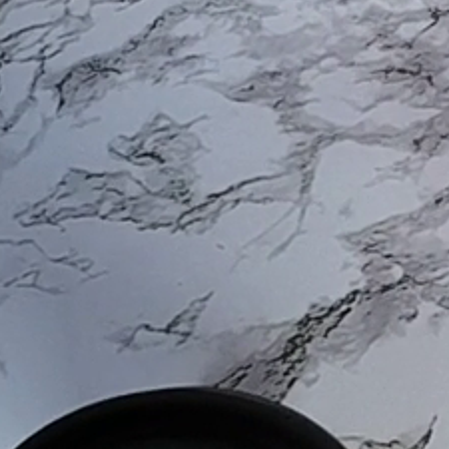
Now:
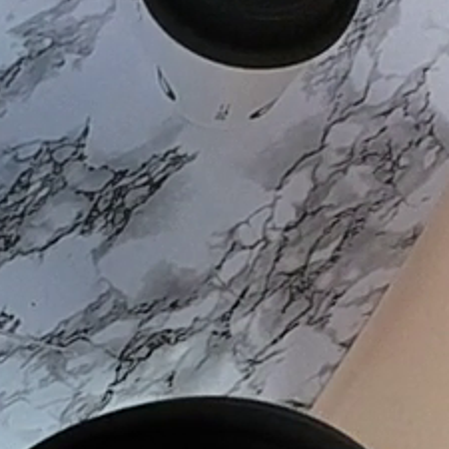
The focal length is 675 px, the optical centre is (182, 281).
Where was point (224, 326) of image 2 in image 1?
out of view
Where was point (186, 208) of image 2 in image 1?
out of view
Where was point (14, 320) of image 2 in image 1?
out of view
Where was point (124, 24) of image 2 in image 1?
out of view
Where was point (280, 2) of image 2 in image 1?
out of view
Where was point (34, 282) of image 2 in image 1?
out of view
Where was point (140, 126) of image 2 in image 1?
out of view
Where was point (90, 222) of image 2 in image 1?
out of view
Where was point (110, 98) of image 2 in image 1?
out of view
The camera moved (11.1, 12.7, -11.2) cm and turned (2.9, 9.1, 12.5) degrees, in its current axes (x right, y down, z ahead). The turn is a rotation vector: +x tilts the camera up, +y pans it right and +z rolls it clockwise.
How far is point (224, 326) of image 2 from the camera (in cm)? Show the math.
In image 1: out of view, so can't triangulate
Depth by eye ≈ 33.2 cm
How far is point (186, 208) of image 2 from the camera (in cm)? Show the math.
In image 1: out of view, so can't triangulate
Depth by eye ≈ 33.9 cm
